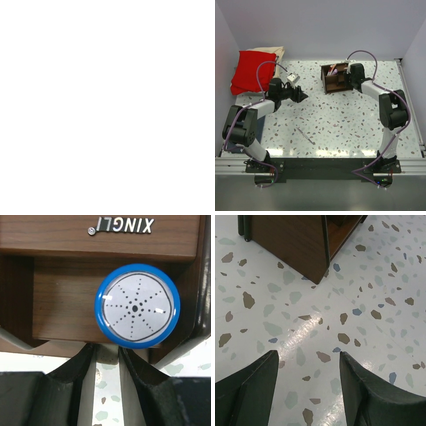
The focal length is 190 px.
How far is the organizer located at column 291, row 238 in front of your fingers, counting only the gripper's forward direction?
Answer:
About 16.0 centimetres, forward only.
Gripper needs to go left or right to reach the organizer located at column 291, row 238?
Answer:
Left.
